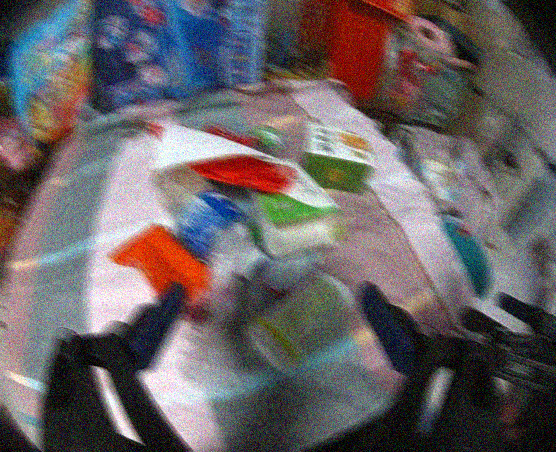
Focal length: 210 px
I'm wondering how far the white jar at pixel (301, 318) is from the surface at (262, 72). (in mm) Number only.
828
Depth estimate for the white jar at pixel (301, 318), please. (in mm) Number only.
157
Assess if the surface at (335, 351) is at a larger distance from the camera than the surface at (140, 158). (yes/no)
No.
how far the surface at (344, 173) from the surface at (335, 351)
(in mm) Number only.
230
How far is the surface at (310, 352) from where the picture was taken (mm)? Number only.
181
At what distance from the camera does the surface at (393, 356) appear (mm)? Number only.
64
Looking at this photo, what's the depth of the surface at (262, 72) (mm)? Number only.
663
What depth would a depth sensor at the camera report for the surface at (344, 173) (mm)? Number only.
287
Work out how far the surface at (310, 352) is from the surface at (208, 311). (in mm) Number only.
107
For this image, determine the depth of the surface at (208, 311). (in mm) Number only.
160
